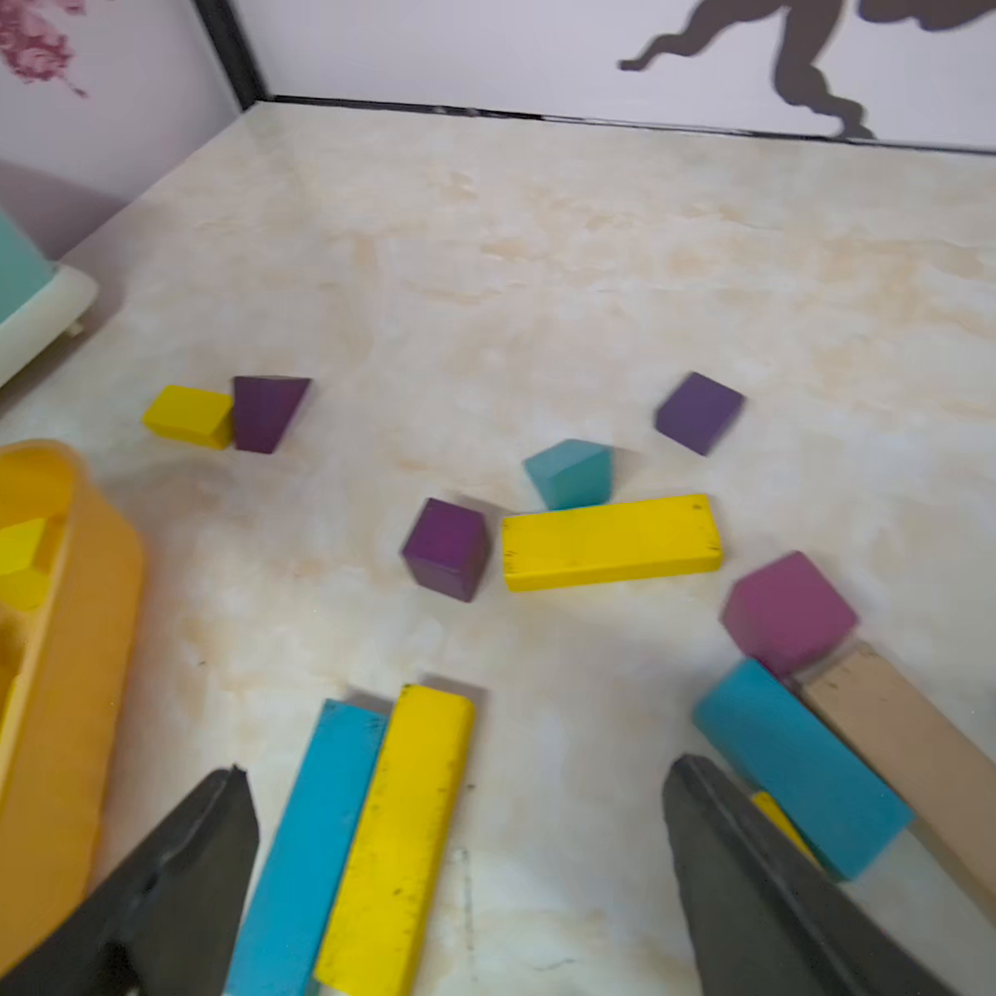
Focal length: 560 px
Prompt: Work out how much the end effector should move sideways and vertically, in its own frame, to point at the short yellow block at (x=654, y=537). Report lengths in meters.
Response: The gripper should go 0.082m right and 0.039m down.

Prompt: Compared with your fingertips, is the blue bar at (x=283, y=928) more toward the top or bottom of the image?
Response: The blue bar at (x=283, y=928) is closer to the bottom edge than the fingertips.

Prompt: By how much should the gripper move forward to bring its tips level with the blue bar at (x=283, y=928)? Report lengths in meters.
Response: Around 0.042m forward.

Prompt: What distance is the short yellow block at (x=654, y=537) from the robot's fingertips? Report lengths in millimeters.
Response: The short yellow block at (x=654, y=537) is 168mm away.

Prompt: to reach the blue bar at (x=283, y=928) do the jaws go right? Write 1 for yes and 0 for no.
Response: 0

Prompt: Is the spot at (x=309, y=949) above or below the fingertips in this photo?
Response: In the photo, the spot at (x=309, y=949) is below the fingertips.

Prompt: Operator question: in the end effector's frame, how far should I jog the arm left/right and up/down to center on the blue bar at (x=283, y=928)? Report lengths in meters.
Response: You'd move 0.060m left and 0.123m down.

